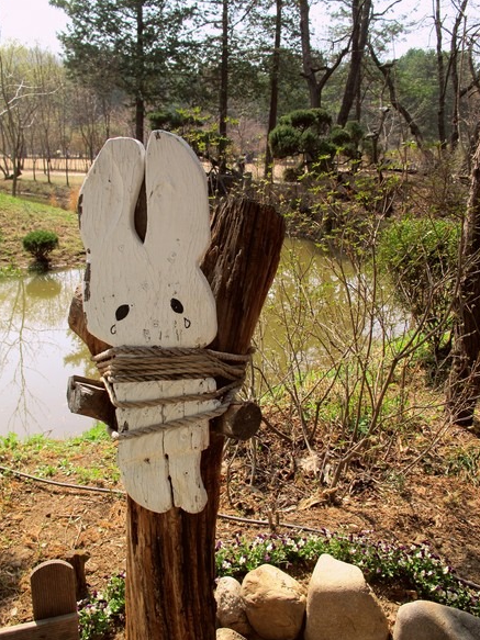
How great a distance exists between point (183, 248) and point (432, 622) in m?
1.77

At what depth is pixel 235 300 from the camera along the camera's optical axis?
1462mm

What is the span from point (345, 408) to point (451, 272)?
113cm

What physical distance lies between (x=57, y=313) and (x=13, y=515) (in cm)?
668

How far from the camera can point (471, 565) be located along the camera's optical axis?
2711mm

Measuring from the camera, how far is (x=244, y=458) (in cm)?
380

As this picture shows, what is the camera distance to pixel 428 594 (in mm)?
2447

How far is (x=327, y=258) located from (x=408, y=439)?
151 centimetres

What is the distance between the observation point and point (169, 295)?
4.27 ft

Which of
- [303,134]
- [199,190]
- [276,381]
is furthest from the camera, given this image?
[303,134]

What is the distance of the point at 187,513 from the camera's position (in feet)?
4.66

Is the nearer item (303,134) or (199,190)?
(199,190)

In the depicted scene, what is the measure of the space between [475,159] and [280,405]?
2428 mm

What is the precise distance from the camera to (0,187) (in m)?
18.9

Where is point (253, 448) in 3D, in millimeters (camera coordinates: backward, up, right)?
(-3515, -827, 85)

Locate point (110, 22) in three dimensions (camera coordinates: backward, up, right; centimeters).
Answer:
(-1645, 893, -389)

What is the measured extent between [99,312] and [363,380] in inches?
93.2

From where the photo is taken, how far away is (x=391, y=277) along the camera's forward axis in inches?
198

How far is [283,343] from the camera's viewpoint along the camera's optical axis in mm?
4505

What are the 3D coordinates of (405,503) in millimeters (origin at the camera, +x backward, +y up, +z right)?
(-3242, -1091, 986)

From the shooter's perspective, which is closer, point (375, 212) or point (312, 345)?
point (375, 212)

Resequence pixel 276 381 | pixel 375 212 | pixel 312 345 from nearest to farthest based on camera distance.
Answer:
1. pixel 375 212
2. pixel 276 381
3. pixel 312 345

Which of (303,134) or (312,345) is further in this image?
(303,134)
